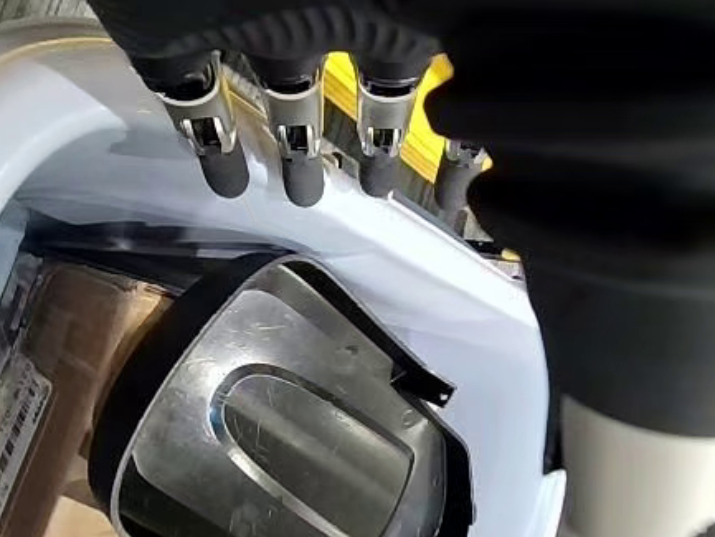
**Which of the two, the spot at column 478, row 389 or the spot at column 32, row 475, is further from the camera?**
the spot at column 478, row 389

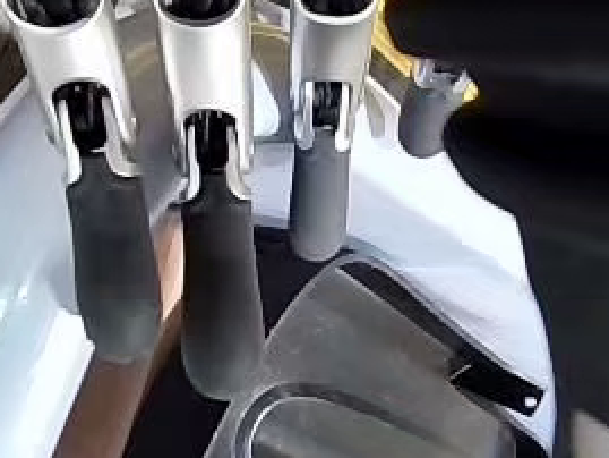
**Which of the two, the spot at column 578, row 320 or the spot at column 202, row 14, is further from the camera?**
the spot at column 202, row 14

